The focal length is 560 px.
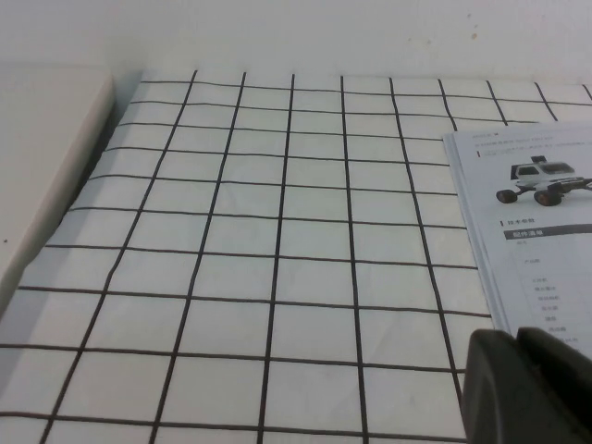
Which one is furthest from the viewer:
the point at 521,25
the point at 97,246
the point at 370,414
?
the point at 521,25

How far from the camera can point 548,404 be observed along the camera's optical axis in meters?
0.081

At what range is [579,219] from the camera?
39.8 cm

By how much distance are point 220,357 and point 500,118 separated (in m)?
0.368

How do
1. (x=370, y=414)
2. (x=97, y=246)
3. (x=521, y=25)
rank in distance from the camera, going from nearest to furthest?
(x=370, y=414), (x=97, y=246), (x=521, y=25)

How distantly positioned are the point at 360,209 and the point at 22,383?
24.8cm

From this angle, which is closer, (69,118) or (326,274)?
(326,274)

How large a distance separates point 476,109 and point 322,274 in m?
0.281

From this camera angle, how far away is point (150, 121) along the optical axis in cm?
51.5

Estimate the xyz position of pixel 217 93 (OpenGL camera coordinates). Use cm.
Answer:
(-7.5, 13.6, -56.0)

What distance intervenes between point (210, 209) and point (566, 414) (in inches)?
13.96

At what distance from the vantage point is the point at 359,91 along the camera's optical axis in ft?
1.872

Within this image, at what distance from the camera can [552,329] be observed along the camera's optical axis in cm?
32.8

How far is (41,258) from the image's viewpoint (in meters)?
0.372

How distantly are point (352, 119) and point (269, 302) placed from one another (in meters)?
0.245

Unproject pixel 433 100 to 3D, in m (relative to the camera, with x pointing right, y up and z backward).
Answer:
(0.139, 0.128, -0.556)

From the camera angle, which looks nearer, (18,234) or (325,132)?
(18,234)

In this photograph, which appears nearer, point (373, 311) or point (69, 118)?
point (373, 311)

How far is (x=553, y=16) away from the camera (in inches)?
21.33

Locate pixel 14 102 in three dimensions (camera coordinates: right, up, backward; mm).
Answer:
(-258, 118, -521)

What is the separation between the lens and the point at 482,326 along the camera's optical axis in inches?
13.06

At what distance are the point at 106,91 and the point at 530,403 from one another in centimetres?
55.1

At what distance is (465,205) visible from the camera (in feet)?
1.393
